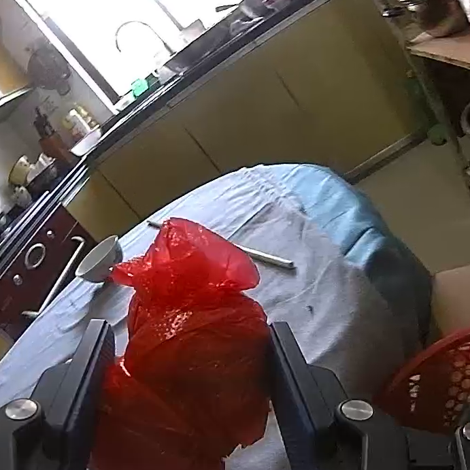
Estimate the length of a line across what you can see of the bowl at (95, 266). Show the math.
Actual size ≈ 10.6 cm
Opposite edges: (86, 279), (118, 239)
Size in pixels = √((118 - 86)² + (279 - 239)²) = 51 px
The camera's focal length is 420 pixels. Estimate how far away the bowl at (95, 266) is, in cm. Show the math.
Depth = focal length · actual size / size in pixels = 420 · 10.6 / 51 = 87.3 cm
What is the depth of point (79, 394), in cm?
8.3
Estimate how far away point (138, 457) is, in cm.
9.3
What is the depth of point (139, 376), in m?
0.098
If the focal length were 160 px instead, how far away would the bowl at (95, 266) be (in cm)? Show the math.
Depth = focal length · actual size / size in pixels = 160 · 10.6 / 51 = 33.3 cm
